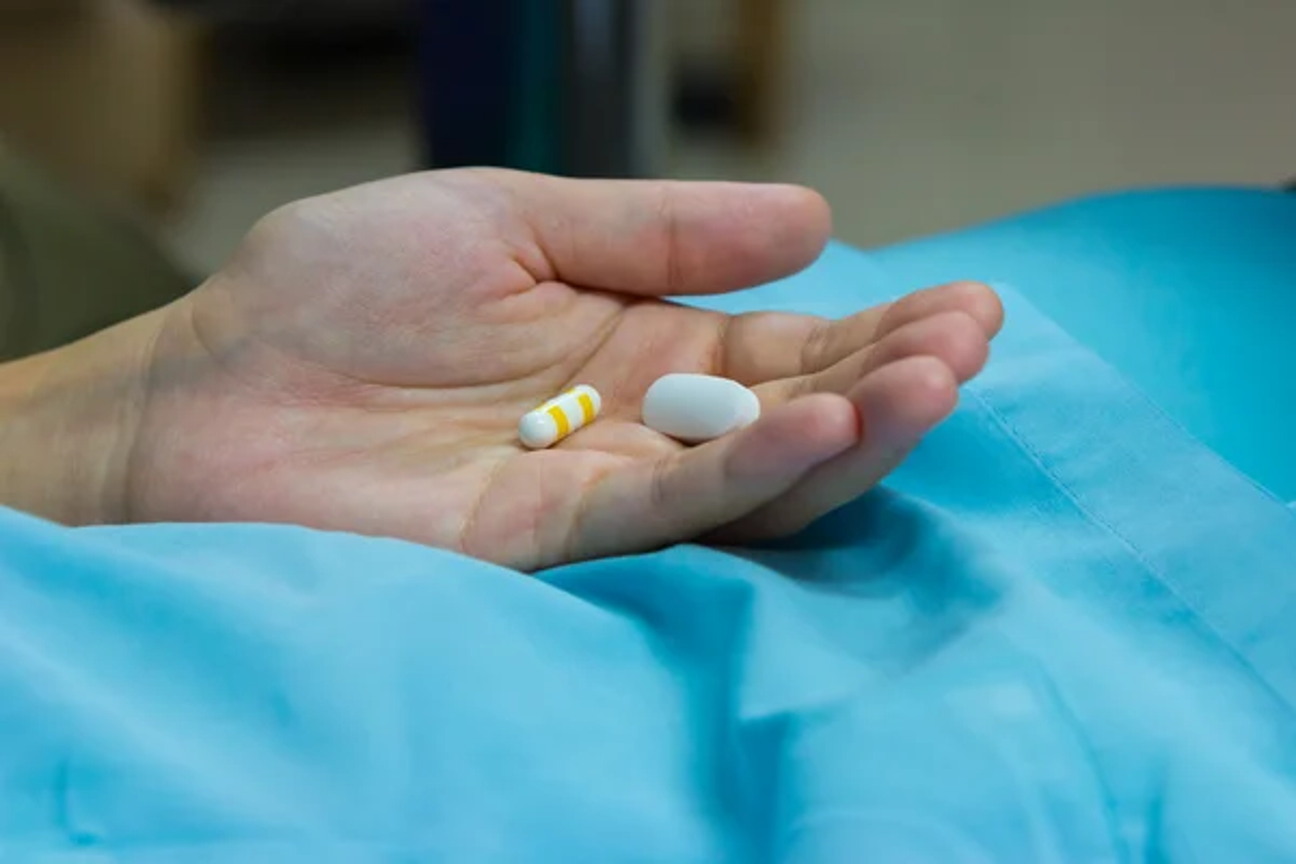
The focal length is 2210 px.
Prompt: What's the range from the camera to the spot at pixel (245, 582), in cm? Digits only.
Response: 36.3

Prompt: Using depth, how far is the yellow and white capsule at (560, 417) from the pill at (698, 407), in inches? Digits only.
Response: 1.1

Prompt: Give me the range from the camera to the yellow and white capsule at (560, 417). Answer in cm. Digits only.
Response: 42.0

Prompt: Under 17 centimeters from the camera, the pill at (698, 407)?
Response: Nope

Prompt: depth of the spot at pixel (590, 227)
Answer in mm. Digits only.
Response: 437

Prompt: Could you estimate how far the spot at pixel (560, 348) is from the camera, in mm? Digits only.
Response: 445

